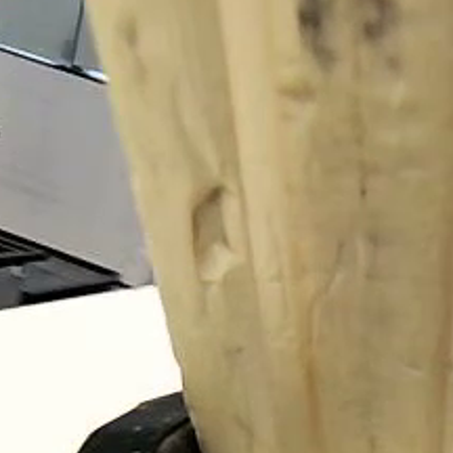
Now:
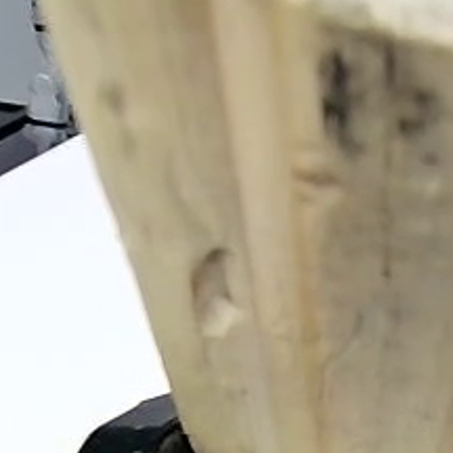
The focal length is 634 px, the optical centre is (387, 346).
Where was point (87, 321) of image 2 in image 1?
hidden
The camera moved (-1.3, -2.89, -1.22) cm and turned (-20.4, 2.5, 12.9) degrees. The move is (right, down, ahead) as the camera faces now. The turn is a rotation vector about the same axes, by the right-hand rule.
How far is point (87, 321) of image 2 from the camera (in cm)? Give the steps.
Same point in image 1: hidden, so can't triangulate
Estimated depth ~ 42.4 cm
